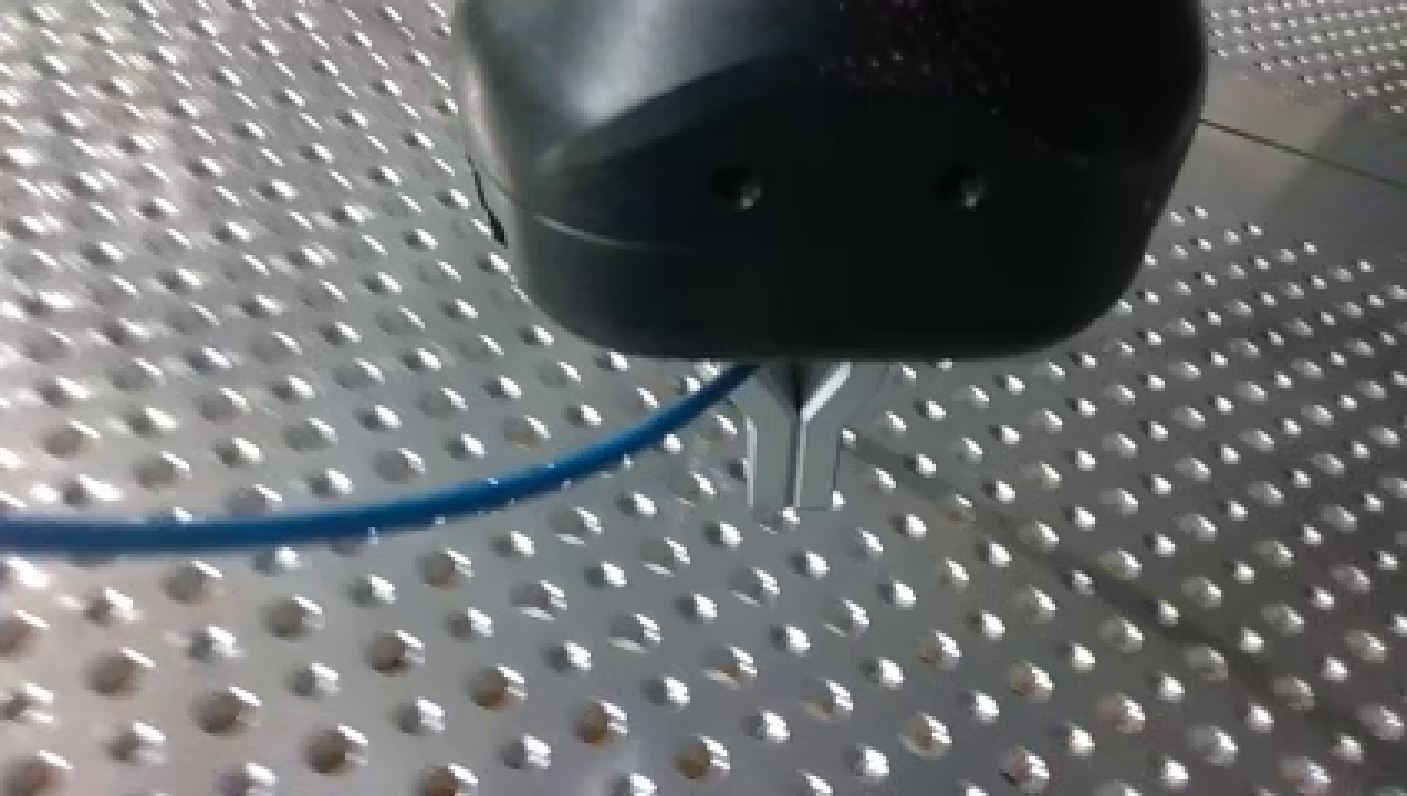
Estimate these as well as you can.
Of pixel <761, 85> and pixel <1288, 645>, pixel <1288, 645> is lower.
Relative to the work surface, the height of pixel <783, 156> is 13.1cm.
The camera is 17.0cm above the work surface.
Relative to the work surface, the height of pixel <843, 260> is 12.2cm.
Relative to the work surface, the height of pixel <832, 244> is 12.4cm.
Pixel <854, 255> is 12.3cm above the work surface.
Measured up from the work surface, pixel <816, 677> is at 0.0cm.
